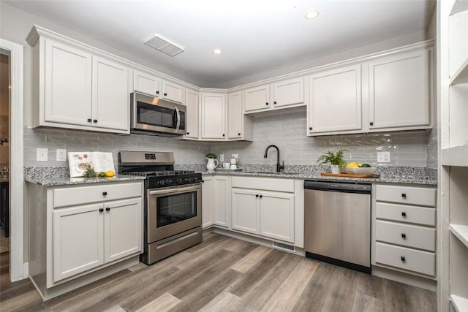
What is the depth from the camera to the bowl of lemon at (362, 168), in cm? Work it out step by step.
Edge pixels: (345, 167), (375, 171)
Real size parallel to the image plane ≈ 33.0 cm
Apparent size = √((375 − 345)² + (171 − 167)²) = 30 px
Focal length ≈ 230 px
Depth = focal length × real size / apparent size = 230 × 33.0 / 30 = 253.0 cm
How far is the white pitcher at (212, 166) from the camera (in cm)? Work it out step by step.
Edge pixels: (212, 158), (212, 172)
Real size parallel to the image plane ≈ 22.9 cm
Apparent size = 172 − 158 = 14 px
Depth = focal length × real size / apparent size = 230 × 22.9 / 14 = 376.2 cm
